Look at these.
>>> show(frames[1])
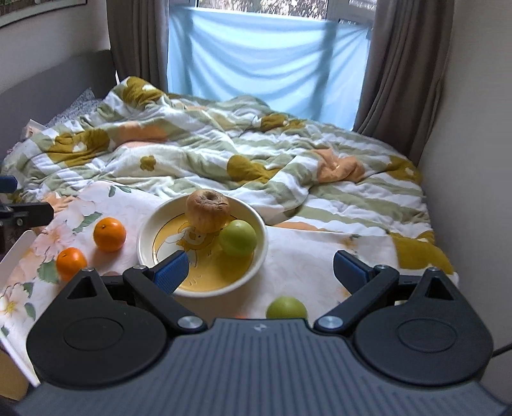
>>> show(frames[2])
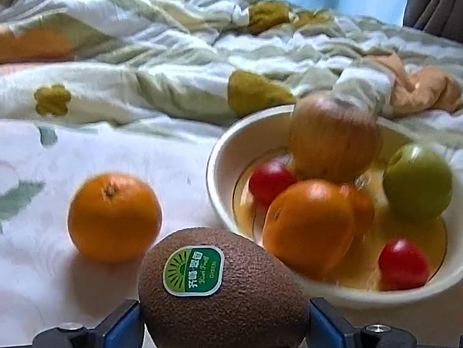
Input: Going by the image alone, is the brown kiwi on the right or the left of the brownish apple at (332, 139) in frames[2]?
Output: left
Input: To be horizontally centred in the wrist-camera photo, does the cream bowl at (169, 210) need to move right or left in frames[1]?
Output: right
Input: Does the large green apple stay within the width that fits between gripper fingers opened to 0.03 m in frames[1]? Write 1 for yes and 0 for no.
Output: 0
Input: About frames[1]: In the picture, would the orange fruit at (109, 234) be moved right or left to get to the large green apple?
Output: right
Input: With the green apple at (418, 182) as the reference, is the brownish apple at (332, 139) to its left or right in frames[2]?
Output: left
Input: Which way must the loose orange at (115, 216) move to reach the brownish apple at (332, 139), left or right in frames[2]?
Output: right
